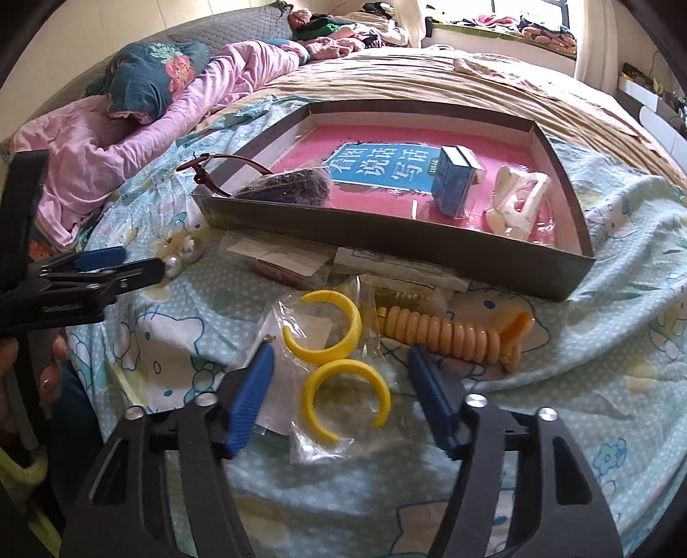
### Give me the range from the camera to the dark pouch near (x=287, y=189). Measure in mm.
approx. 183 mm

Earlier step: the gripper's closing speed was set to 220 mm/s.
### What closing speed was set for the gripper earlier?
220 mm/s

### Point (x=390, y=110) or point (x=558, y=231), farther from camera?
point (x=390, y=110)

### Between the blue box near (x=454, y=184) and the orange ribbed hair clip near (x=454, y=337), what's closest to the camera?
the orange ribbed hair clip

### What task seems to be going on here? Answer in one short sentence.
Small items on a bed seem to be getting sorted into an open box.

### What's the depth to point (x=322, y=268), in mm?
approx. 147 mm

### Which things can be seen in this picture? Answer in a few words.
Open box, yellow rings in plastic, orange ribbed item, small blue box, bedding, gripper

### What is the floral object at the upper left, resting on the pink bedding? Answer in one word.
Pillow

